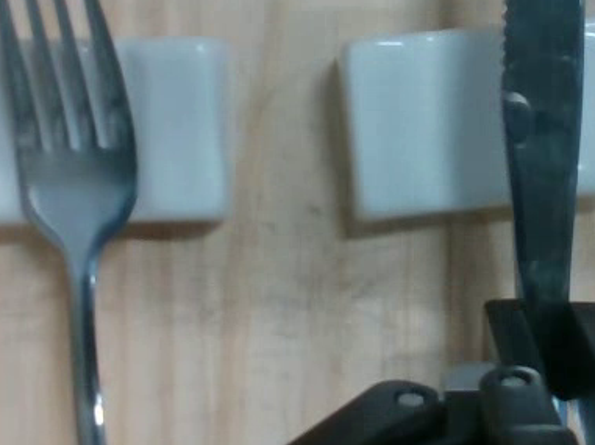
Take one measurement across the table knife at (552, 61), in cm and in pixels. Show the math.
Physical size ≈ 1.5 cm
Edge pixels: (504, 60), (583, 63)
Size in pixels = √((583 − 504)² + (63 − 60)²) = 79 px
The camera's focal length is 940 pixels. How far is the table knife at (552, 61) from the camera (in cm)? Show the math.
Distance from the camera = focal length × physical size / size in pixels = 940 × 1.5 / 79 = 17.8 cm
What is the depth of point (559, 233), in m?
0.18
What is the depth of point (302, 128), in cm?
23.4
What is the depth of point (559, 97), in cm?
17.8
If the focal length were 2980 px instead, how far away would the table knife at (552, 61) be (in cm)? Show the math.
Distance from the camera = focal length × physical size / size in pixels = 2980 × 1.5 / 79 = 56.6 cm
